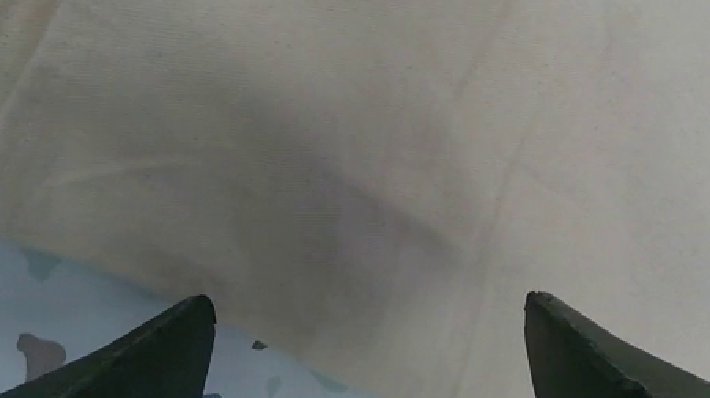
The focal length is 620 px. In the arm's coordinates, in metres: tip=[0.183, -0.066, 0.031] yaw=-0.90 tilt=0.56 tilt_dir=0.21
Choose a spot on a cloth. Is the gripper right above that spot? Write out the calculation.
Cloth: pixel (364, 81)
Where the gripper would land: (351, 266)
Offset right in the image ~ 0.004 m
Offset up in the image ~ 0.050 m
Image right, in the arm's axes = (cos(yaw), sin(yaw)) = (cos(-0.90), sin(-0.90)) = (0.622, -0.783)
Image up, in the arm's axes = (-sin(yaw), cos(yaw)) = (0.783, 0.622)
Move = offset right * image right + offset up * image up = 0.004 * (0.622, -0.783) + 0.050 * (0.783, 0.622) = (0.042, 0.028) m
New position = tip + move = (0.183, -0.066) + (0.042, 0.028) = (0.225, -0.038) m
Length of the move = sqrt(0.042**2 + 0.028**2) = 0.050 m
Lined up (within 0.02 m)? 0.050 >= 0.02, so no
